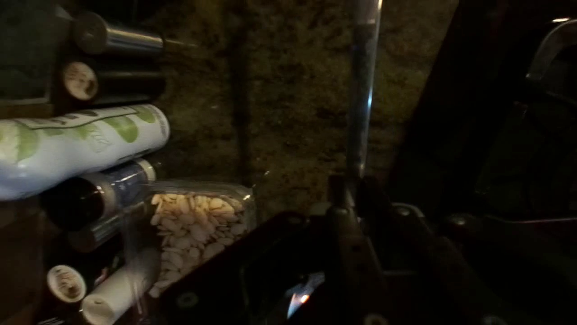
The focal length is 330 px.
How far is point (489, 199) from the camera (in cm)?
29.5
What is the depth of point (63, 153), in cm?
22.8
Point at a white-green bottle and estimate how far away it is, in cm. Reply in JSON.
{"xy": [66, 146], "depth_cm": 23.2}
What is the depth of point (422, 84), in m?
0.307
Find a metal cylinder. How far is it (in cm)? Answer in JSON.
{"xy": [103, 37], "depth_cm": 26.2}
